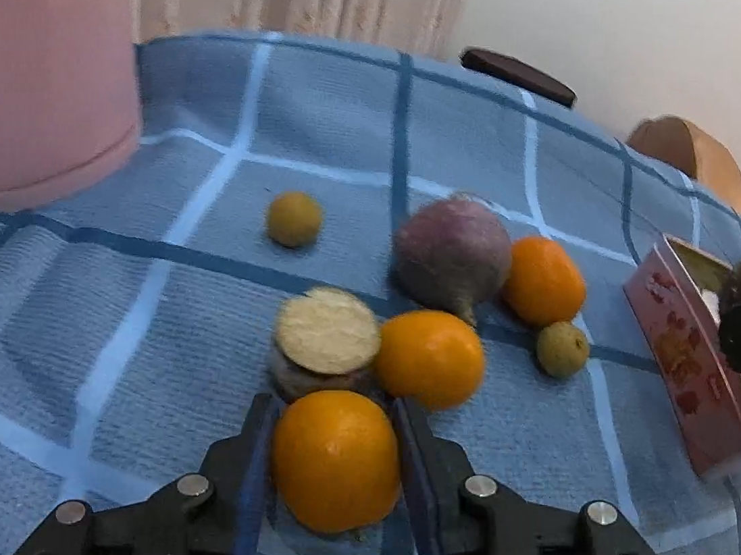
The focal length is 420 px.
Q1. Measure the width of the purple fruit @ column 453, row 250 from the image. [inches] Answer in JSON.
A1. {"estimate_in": 1.9}

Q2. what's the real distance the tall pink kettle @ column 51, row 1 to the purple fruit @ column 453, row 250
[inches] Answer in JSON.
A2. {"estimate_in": 8.7}

